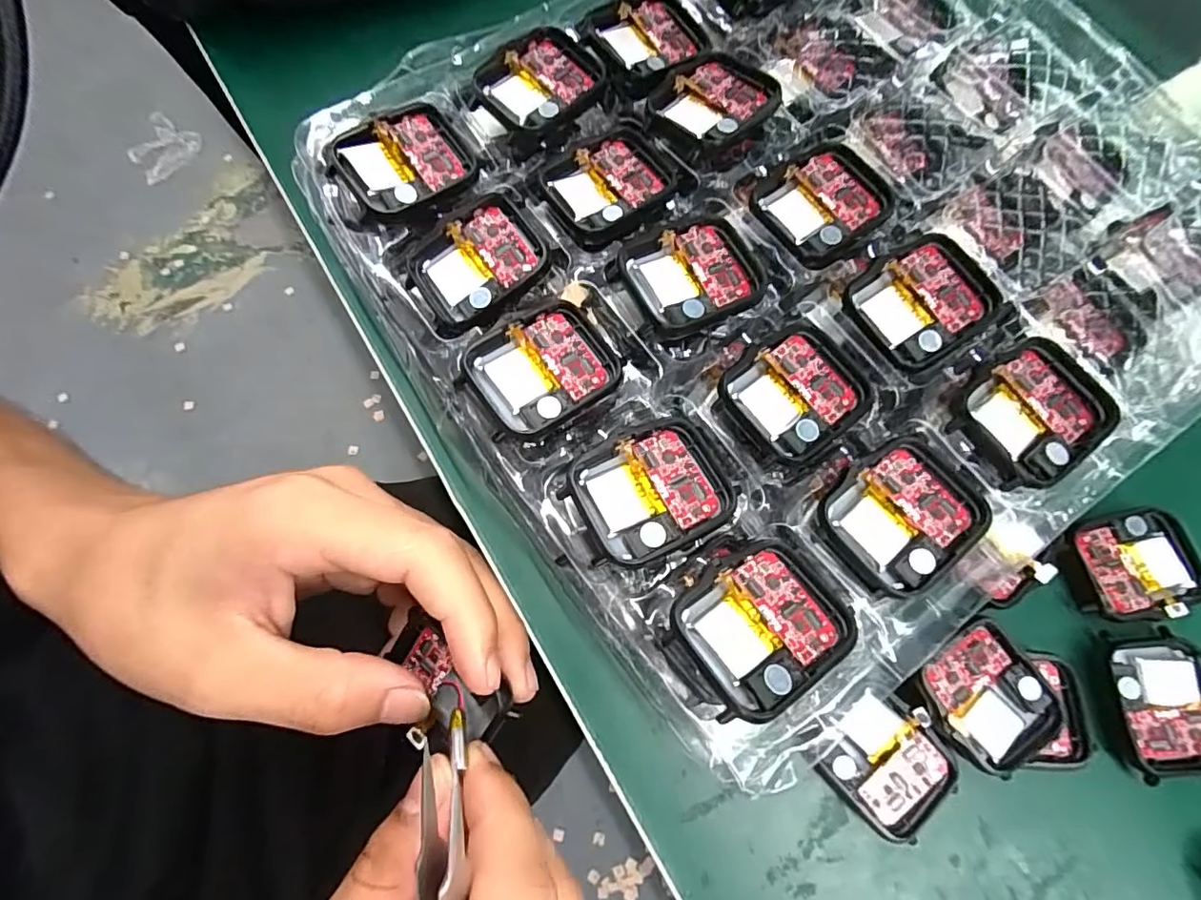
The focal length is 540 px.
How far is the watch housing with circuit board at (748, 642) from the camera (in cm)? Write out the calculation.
Opposite edges: (673, 666), (797, 554)
Physical size ≈ 4.5 cm
Size in the image = √((797 − 673)² + (666 − 554)²) = 167 px
Distance = focal length × physical size / size in the image = 540 × 4.5 / 167 = 14.6 cm
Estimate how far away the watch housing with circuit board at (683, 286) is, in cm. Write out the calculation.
Opposite edges: (645, 316), (766, 255)
Physical size ≈ 4.5 cm
Size in the image = √((766 − 645)² + (316 − 255)²) = 136 px
Distance = focal length × physical size / size in the image = 540 × 4.5 / 136 = 17.9 cm
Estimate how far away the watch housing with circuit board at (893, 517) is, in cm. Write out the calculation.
Opposite edges: (850, 570), (955, 471)
Physical size ≈ 4.3 cm
Size in the image = √((955 − 850)² + (570 − 471)²) = 144 px
Distance = focal length × physical size / size in the image = 540 × 4.3 / 144 = 16.1 cm
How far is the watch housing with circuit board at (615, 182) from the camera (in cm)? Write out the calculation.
Opposite edges: (555, 216), (662, 158)
Physical size ≈ 4.4 cm
Size in the image = √((662 − 555)² + (216 − 158)²) = 122 px
Distance = focal length × physical size / size in the image = 540 × 4.4 / 122 = 19.5 cm
